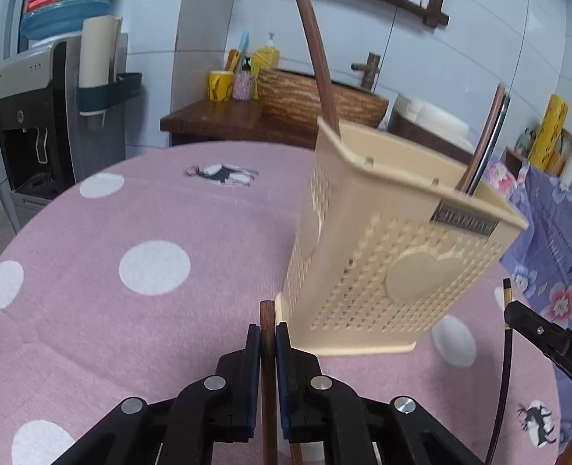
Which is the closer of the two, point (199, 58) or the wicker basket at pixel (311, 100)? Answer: The wicker basket at pixel (311, 100) is the nearer one.
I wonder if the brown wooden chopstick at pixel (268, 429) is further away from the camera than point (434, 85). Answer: no
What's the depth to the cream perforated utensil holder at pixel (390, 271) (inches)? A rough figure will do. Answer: About 5 in.
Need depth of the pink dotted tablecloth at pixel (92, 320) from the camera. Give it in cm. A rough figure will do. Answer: The pink dotted tablecloth at pixel (92, 320) sits about 17 cm away.
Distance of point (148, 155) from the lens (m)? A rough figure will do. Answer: Approximately 0.41 m.
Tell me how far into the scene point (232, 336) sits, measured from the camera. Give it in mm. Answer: Maybe 194 mm.
